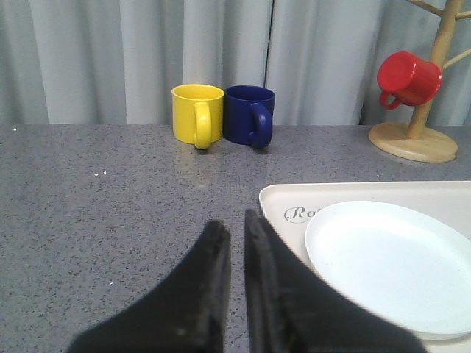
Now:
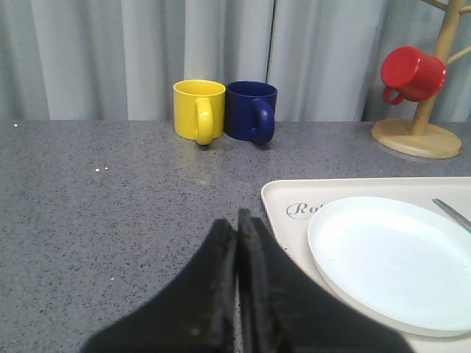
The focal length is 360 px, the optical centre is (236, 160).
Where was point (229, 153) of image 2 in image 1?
[227, 157]
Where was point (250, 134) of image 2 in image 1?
[248, 139]
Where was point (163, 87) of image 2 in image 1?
[162, 92]
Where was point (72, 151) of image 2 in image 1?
[71, 155]
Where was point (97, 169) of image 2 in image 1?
[96, 173]
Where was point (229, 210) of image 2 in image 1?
[227, 214]
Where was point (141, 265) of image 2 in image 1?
[140, 270]
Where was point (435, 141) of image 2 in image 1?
[431, 145]
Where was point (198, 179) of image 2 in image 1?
[196, 183]
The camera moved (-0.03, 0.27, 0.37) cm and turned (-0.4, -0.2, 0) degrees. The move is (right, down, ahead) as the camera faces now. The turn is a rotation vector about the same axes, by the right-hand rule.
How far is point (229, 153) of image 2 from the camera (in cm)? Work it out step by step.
Same point in image 1: (227, 157)
Lens distortion: small
With the camera's turn undone = (227, 157) rotated by (0.4, 0.2, 0) degrees = (228, 154)
Shift in x = 228 − 229 = -1 px, too small to triangulate
Depth ≈ 58.1 cm
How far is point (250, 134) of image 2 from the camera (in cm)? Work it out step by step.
Same point in image 1: (248, 139)
Lens distortion: small
With the camera's turn undone = (248, 139) rotated by (0.4, 0.2, 0) degrees = (249, 136)
Shift in y = 136 − 134 = 2 px, too small to triangulate
Depth ≈ 61.5 cm
